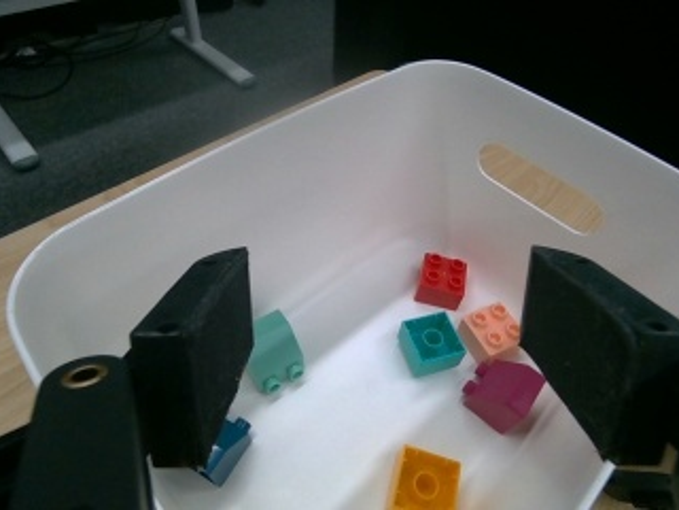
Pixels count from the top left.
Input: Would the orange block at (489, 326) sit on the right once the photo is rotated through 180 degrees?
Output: No
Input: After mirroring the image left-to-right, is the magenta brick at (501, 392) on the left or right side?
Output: Left
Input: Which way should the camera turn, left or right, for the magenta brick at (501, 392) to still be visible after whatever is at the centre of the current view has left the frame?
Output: Right
